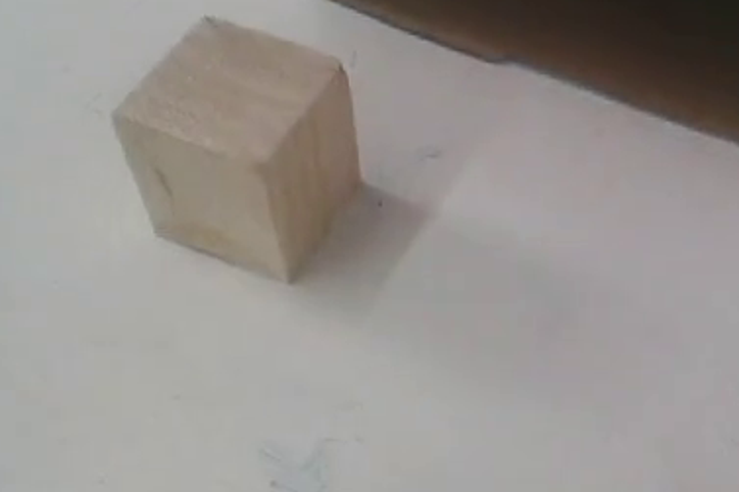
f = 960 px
What's the distance from my viewpoint to the cube at (x=240, y=146)?
[A] 198.5 cm
[B] 62.2 cm
[C] 111.1 cm
[D] 34.8 cm
D

How wide does the hand have to open to take the cube at (x=240, y=146)?
[A] 9.6 cm
[B] 19.2 cm
[C] 13.6 cm
[D] 6.8 cm
A

